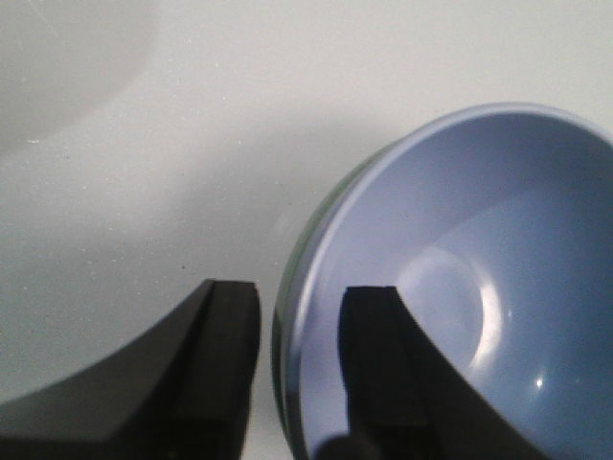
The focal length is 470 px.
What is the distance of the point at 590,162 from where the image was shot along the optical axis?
0.146m

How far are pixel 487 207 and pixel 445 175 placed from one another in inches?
0.99

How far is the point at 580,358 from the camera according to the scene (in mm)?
166

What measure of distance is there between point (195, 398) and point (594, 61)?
8.99 inches

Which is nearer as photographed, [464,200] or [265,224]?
[464,200]

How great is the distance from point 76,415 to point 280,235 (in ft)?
0.415

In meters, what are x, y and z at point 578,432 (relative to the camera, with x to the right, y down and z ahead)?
(0.090, 0.075, 0.158)

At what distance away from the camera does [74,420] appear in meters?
0.062

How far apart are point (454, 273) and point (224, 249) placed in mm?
89

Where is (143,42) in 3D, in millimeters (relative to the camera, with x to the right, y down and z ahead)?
(-64, -65, 186)

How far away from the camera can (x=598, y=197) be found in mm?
153

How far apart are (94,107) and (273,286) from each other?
0.319 ft

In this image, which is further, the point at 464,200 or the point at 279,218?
the point at 279,218

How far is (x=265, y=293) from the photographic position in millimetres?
185

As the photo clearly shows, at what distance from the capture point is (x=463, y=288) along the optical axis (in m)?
0.178

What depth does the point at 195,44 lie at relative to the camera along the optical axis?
0.189 m

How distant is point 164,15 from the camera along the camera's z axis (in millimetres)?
188

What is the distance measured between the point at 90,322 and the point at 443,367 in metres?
0.140

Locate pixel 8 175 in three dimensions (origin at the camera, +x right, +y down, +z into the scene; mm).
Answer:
(-110, -12, 175)

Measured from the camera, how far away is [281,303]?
0.375 feet
